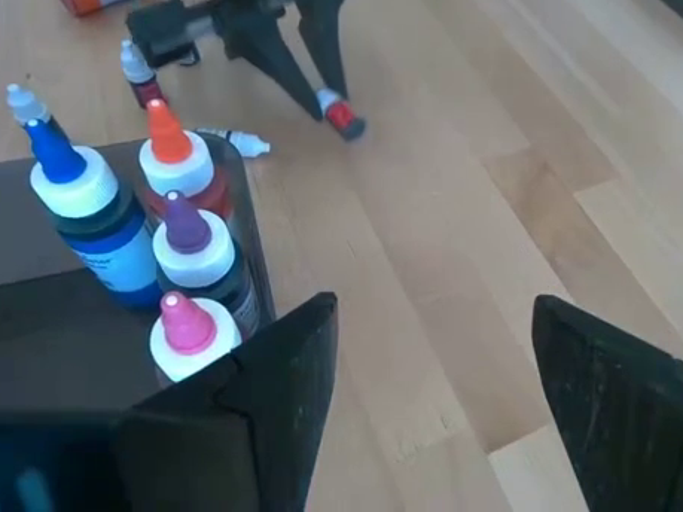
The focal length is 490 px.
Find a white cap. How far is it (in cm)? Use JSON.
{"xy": [78, 198], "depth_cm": 19.1}
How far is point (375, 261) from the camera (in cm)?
29.6
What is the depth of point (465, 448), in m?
0.242
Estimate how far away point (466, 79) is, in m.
0.396
